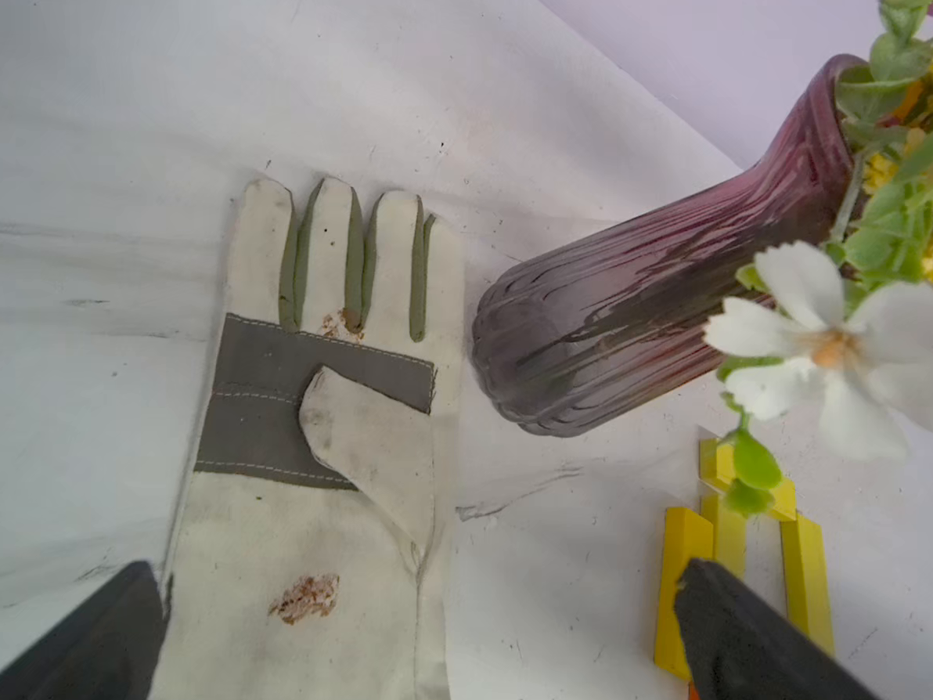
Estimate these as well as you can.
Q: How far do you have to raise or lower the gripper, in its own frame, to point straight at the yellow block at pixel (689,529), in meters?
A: Shift 0.204 meters down.
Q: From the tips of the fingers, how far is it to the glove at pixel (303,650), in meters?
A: I estimate 0.183 meters.
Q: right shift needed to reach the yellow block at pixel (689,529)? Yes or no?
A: yes
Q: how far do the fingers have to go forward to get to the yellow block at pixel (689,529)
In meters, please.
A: That'd be 0.187 meters.
